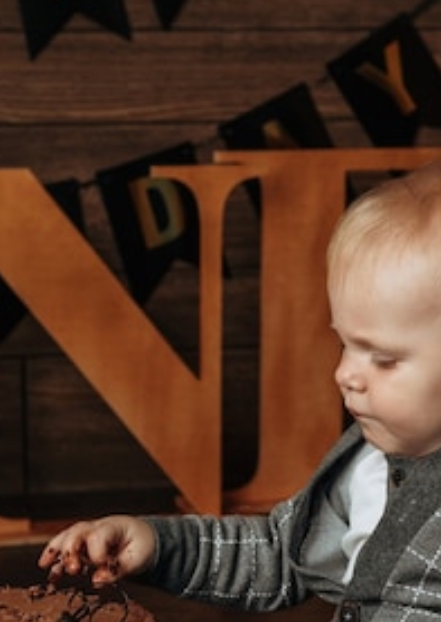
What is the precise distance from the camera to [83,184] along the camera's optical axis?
3.12m

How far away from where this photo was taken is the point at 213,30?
3.15m

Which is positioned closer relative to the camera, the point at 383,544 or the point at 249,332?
the point at 383,544

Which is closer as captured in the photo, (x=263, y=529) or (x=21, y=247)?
(x=263, y=529)

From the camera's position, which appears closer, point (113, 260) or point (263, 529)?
point (263, 529)

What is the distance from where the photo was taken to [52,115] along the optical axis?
10.2 ft

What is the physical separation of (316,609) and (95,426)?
73 centimetres

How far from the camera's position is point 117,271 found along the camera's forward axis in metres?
3.15

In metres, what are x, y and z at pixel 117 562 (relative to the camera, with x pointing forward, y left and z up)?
(1.65, 0.08, -0.20)

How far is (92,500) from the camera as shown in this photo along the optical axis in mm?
3112

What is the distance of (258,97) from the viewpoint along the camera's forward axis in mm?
3177

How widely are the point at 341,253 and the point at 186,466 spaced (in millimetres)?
1382

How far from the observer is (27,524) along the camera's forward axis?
2.86 meters

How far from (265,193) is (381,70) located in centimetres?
36

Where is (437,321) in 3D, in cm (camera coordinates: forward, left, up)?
(157, -16, -1)

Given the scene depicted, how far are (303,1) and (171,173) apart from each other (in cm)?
42

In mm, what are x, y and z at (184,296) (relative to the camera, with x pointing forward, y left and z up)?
(3190, 54, 22)

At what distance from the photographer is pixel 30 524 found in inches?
113

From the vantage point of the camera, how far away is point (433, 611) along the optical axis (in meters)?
1.60

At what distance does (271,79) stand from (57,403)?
585 millimetres

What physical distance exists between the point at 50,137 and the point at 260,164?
0.34 meters
